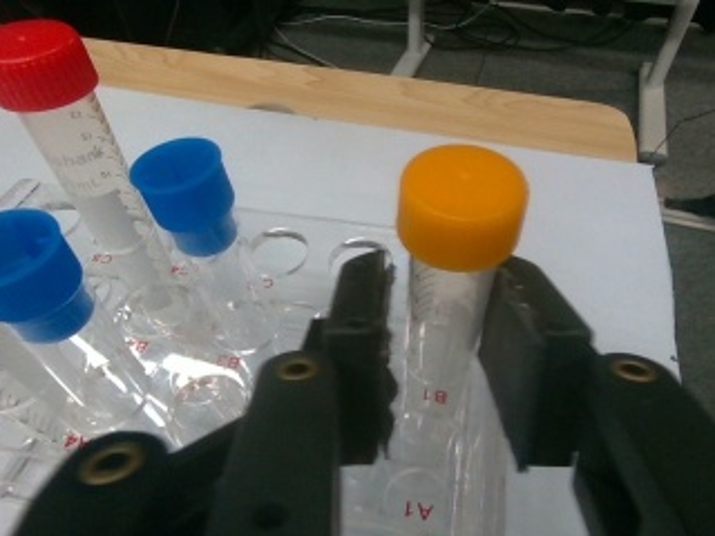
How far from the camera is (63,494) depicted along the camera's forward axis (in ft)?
0.173

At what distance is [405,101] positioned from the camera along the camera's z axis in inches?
13.87

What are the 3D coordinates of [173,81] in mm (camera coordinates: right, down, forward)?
(-143, -146, 388)

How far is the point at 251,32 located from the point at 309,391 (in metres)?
1.757

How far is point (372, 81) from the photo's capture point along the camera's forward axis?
0.373 m

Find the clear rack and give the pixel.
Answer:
(193, 378)

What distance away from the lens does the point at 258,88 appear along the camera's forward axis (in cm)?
37.5

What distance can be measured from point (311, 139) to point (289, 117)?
0.029m

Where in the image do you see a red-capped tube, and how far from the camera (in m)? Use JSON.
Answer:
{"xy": [65, 144], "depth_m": 0.115}

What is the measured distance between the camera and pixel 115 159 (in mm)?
125

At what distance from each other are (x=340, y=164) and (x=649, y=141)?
1.255 m

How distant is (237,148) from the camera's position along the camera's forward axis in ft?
0.953

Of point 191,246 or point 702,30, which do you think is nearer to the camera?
point 191,246

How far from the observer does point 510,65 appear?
1.571 meters

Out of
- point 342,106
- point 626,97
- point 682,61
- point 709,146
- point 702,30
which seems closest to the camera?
point 342,106

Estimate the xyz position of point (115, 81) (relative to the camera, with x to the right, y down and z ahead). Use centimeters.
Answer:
(-19.1, -14.8, 39.4)

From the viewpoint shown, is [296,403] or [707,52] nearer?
[296,403]

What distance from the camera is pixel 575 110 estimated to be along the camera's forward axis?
33.5 cm

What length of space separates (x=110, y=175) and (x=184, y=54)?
339 mm
